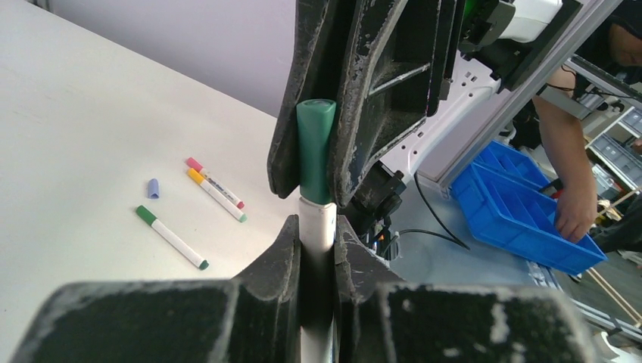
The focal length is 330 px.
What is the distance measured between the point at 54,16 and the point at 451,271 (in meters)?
0.960

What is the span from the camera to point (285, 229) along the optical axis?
0.120 metres

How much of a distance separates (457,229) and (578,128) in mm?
422

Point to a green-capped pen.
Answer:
(172, 237)

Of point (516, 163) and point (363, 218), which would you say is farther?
point (516, 163)

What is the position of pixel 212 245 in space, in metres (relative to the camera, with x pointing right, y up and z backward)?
(-0.151, -0.086, -0.445)

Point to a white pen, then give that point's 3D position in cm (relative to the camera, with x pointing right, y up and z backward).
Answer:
(318, 224), at (-0.1, -1.3, -10.4)

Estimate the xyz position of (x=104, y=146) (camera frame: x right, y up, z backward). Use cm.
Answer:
(-32.9, 5.5, -48.5)

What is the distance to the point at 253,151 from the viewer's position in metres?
0.633

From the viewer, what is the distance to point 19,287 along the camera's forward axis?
319 millimetres

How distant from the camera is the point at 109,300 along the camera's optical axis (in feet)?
0.111

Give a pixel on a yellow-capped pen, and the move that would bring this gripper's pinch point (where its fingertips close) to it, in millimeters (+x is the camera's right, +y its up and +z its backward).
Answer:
[219, 198], offset (-157, -6, -352)

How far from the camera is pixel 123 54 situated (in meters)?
0.679

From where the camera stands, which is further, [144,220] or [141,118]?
[141,118]

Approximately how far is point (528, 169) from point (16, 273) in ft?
4.057

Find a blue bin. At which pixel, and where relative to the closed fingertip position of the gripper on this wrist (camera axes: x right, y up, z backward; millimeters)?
[515, 204], offset (501, -38, -689)

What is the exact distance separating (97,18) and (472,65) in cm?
77.9

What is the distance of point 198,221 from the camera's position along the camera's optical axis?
1.518 ft

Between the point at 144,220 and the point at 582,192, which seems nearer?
the point at 144,220

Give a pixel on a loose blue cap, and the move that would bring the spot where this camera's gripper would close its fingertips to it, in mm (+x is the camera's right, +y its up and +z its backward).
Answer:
(153, 188), offset (-241, 9, -314)

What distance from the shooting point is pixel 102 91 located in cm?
56.9

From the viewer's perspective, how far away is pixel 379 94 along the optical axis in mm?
126
